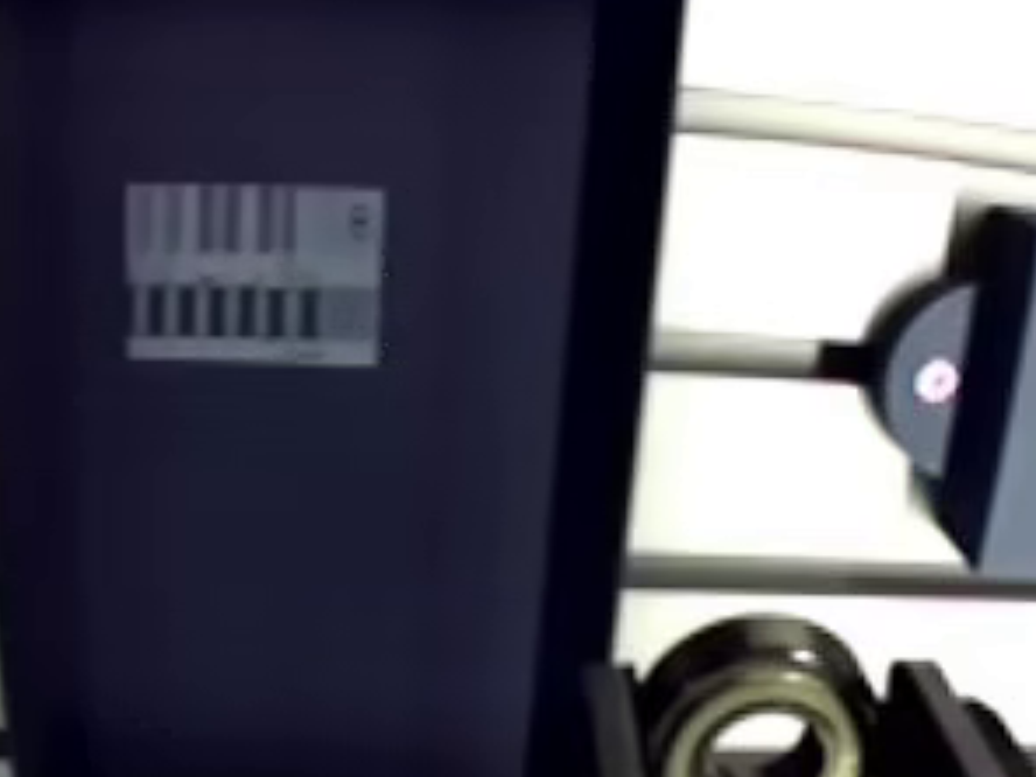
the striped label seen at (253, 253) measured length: 5.0 cm
